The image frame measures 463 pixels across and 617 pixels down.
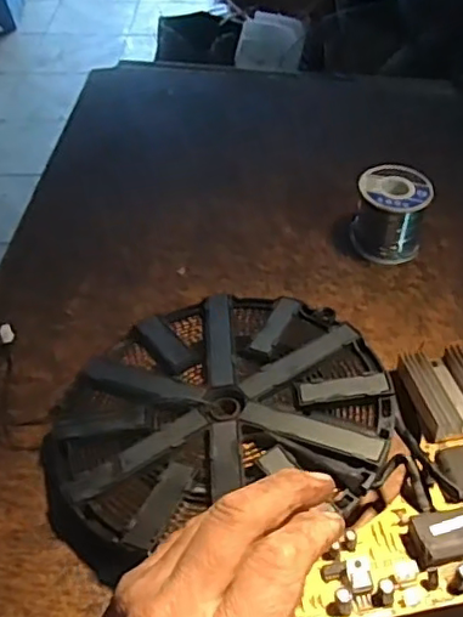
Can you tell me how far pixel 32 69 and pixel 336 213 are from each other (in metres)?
2.301

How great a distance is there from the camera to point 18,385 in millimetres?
428

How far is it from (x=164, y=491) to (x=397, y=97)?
19.80 inches

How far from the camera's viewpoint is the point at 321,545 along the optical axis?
254 millimetres

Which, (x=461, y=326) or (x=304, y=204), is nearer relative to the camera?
(x=461, y=326)

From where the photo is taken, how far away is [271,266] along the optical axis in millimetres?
500

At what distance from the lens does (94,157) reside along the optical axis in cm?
59.7

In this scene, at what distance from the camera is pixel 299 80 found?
2.366 feet

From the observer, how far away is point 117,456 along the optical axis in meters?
0.362

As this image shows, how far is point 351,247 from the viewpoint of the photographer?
513 millimetres

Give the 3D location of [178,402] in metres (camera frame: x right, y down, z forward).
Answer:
(-0.029, 0.053, 0.381)

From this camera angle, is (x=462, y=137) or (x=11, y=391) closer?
(x=11, y=391)

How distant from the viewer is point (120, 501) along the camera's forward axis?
0.346m

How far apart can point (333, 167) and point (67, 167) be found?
8.65 inches

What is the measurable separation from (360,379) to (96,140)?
1.168 ft

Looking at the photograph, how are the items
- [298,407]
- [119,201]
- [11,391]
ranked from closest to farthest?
[298,407]
[11,391]
[119,201]

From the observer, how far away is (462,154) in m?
0.608

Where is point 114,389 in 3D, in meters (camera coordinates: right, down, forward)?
(-0.066, 0.047, 0.400)

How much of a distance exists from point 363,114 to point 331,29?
5.574 feet

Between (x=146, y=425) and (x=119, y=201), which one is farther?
(x=119, y=201)

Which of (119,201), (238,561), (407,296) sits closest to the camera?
(238,561)

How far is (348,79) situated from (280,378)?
440 mm

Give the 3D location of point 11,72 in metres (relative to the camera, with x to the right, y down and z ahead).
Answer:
(-0.750, -0.807, 2.583)
